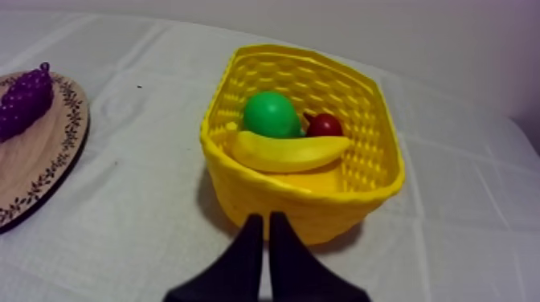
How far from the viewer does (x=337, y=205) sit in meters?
0.225

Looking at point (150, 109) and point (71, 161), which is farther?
point (150, 109)

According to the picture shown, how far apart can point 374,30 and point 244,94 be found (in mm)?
384

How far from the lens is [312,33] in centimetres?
62.1

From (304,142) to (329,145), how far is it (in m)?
0.029

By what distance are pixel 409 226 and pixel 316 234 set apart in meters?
0.155

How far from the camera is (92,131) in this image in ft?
1.123

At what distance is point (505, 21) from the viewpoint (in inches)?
21.42

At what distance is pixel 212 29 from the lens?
599 millimetres

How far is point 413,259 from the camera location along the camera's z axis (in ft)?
1.049

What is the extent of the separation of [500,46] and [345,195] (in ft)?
2.194

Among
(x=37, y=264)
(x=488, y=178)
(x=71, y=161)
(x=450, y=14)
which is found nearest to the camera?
(x=37, y=264)

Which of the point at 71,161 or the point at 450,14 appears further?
the point at 450,14

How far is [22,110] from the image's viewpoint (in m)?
0.295

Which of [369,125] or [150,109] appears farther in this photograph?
[150,109]

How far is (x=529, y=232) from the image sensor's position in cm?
39.5

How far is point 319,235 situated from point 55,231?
0.843 ft

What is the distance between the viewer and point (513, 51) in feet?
1.919

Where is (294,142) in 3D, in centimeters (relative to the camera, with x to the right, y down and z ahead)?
(1.8, -1.1, 36.1)

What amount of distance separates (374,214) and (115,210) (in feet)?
0.941

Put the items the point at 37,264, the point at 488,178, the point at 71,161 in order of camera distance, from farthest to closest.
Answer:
the point at 488,178
the point at 71,161
the point at 37,264

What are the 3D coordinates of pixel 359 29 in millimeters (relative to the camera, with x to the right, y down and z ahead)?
(169, -258, 605)

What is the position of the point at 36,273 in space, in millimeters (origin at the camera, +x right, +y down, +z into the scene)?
(-223, 111, 207)
